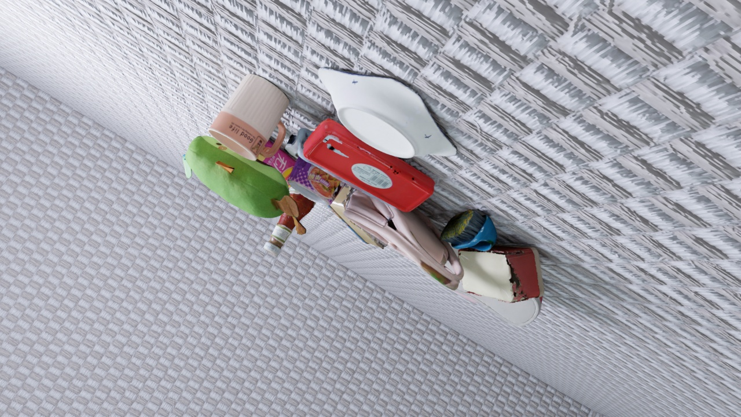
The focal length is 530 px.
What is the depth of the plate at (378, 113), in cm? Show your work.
Edges: (321, 81), (456, 149)
Actual span ≈ 18.8 cm
Span in pixels = √((456 − 321)² + (149 − 81)²) = 151 px
Distance = focal length × actual span / span in pixels = 530 × 18.8 / 151 = 66.0 cm
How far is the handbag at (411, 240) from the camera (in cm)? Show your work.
Edges: (350, 196), (463, 274)
Actual span ≈ 23.5 cm
Span in pixels = √((463 − 350)² + (274 − 196)²) = 137 px
Distance = focal length × actual span / span in pixels = 530 × 23.5 / 137 = 90.9 cm
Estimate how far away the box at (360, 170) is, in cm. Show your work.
Edges: (309, 134), (425, 201)
Actual span ≈ 20.3 cm
Span in pixels = √((425 − 309)² + (201 − 134)²) = 134 px
Distance = focal length × actual span / span in pixels = 530 × 20.3 / 134 = 80.3 cm
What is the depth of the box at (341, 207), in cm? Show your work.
Edges: (337, 192), (385, 246)
Actual span ≈ 13.9 cm
Span in pixels = √((385 − 337)² + (246 − 192)²) = 72 px
Distance = focal length × actual span / span in pixels = 530 × 13.9 / 72 = 102.3 cm
